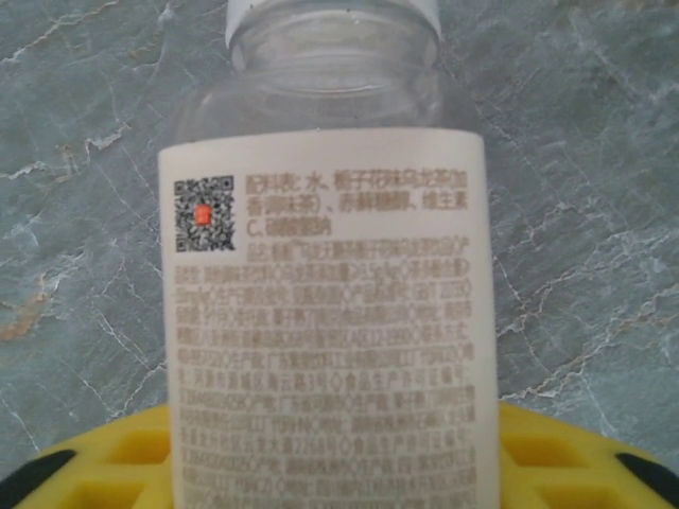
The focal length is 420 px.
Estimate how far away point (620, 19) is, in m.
0.108
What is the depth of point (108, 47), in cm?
12.9
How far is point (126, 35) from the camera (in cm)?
12.9
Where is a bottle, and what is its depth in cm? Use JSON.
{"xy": [330, 318], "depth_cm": 4.9}
